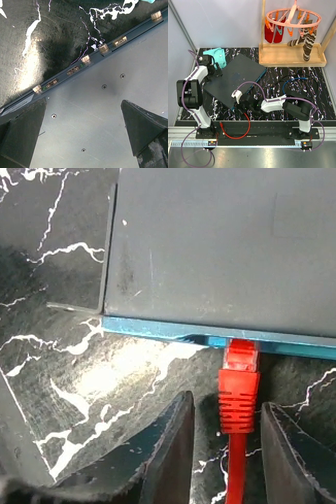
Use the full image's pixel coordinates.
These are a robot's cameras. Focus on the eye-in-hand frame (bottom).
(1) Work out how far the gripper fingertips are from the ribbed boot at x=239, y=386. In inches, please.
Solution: 0.6 in
